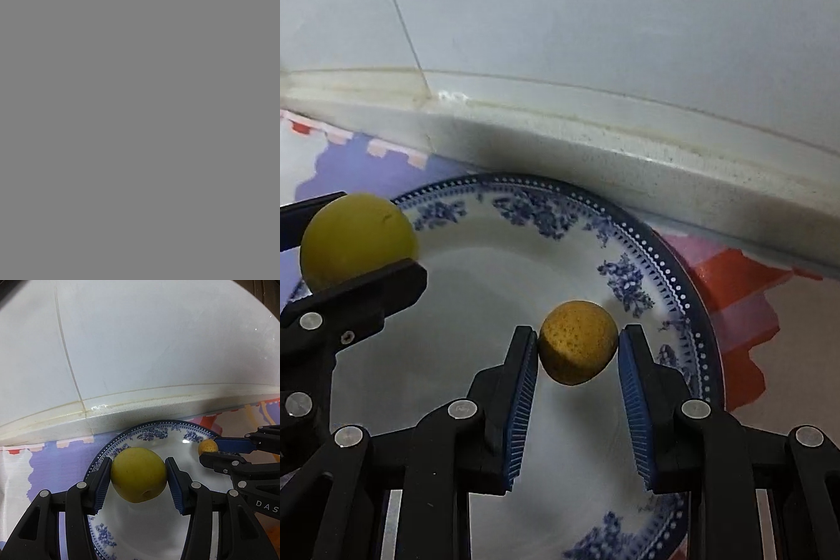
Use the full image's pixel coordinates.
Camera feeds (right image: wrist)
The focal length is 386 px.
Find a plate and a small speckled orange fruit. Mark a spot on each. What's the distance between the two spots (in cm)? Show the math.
Plate: at (635, 279), depth ≈ 16.1 cm
Small speckled orange fruit: at (578, 350), depth ≈ 11.2 cm
Difference in the image plane ≈ 2.9 cm
Depth difference = 16.1 - 11.2 = 4.9 cm
Distance = sqrt(difference in the image plane^2 + depth difference^2) = sqrt(2.9^2 + 4.9^2) = 5.7 cm
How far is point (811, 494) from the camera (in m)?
0.046
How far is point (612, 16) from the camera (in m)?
0.127
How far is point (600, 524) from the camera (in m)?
0.106
